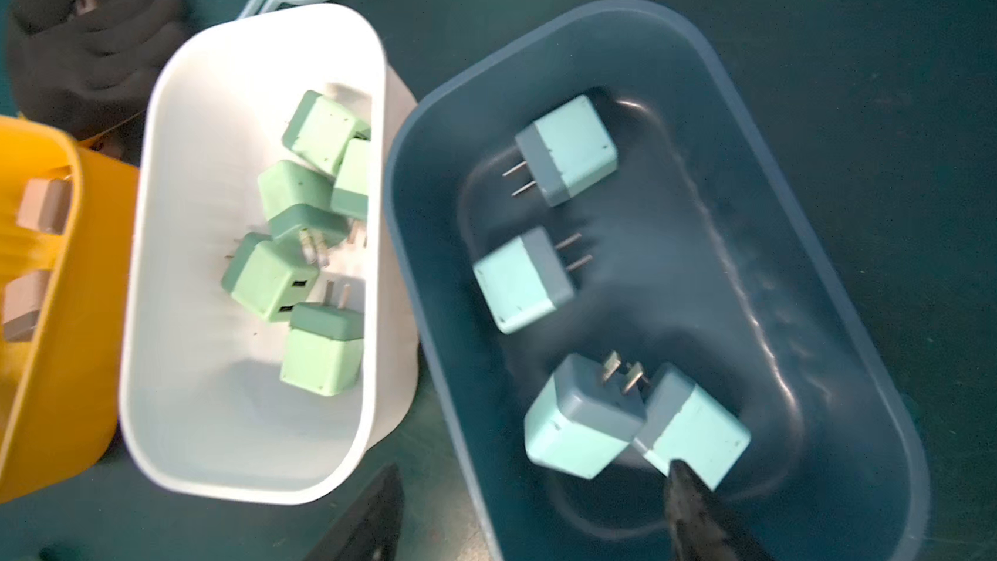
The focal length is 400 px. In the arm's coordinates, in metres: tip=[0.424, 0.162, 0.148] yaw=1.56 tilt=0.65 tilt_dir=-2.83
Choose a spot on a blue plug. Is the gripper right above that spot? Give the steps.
Blue plug: pixel (694, 435)
Going straight down, the gripper lands at: (582, 421)
Gap right in the picture ≈ 0.051 m
Gap up in the picture ≈ -0.006 m
Picture right, in the arm's axes = (cos(yaw), sin(yaw)) = (cos(1.56), sin(1.56)) = (0.011, 1.000)
Picture up, in the arm's axes = (-sin(yaw), cos(yaw)) = (-1.000, 0.011)
Move = gap right × picture right + gap up × picture up = 0.051 × (0.011, 1.000) + (-0.006) × (-1.000, 0.011) = (0.007, 0.051) m
Target = tip + move = (0.424, 0.162) + (0.007, 0.051) = (0.431, 0.213) m
Distance to move = √(0.007² + 0.051²) = 0.051 m
Lined up (within 0.02 m)? 0.051 ≥ 0.02, so no
